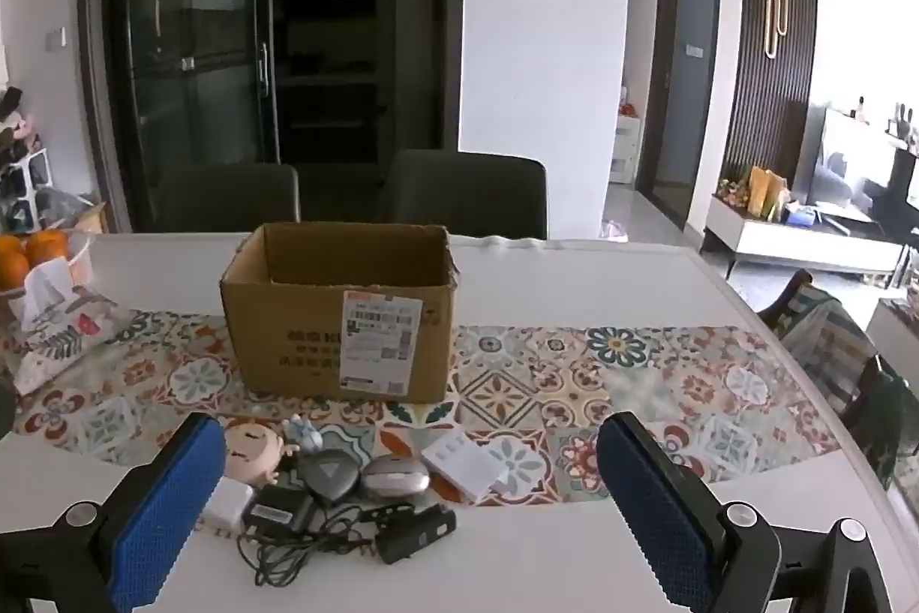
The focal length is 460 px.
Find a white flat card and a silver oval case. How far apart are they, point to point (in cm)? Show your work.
White flat card: pixel (464, 464), depth ≈ 42.2 cm
Silver oval case: pixel (397, 479), depth ≈ 39.2 cm
Gap in the image plane ≈ 6.4 cm
Depth gap = 42.2 - 39.2 = 3.0 cm
Straight-line distance = √(gap in the image plane² + depth gap²) = √(6.4² + 3.0²) = 7.1 cm
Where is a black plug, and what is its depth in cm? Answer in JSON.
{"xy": [415, 535], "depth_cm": 34.5}
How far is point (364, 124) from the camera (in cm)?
311.4
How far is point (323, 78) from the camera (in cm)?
294.5
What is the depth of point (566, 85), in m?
1.51
